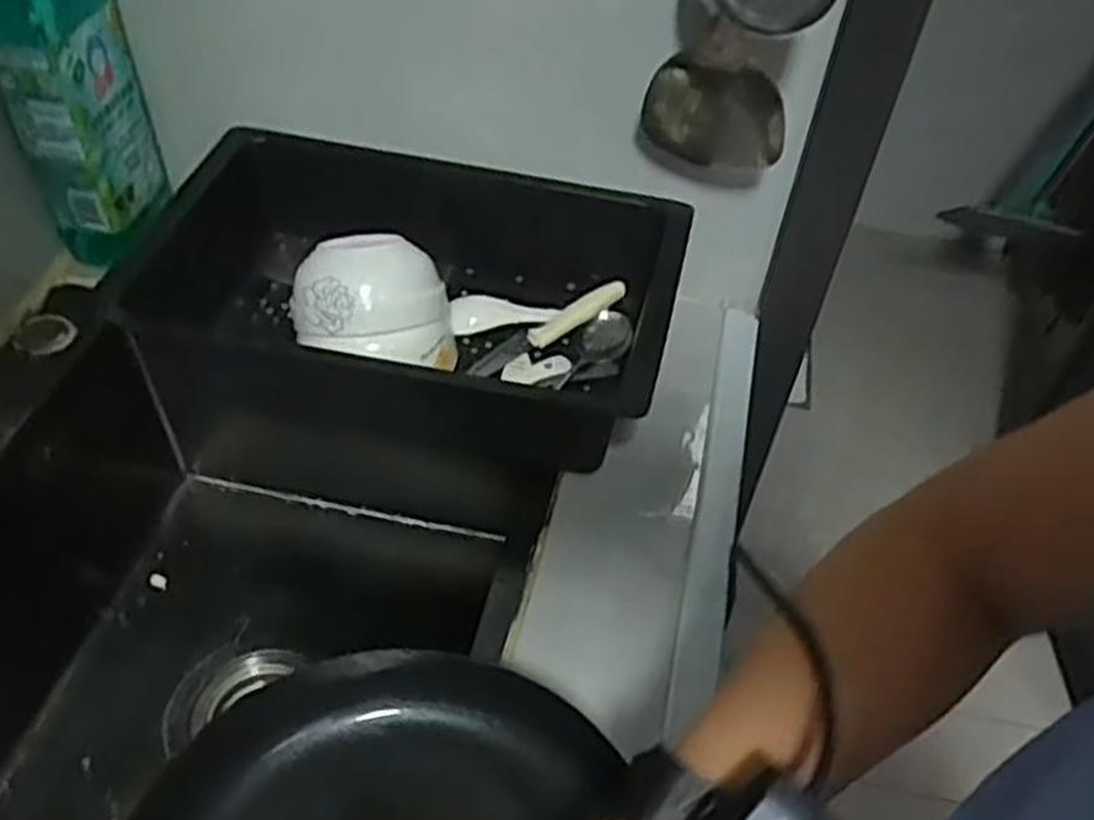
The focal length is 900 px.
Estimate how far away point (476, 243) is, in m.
0.609
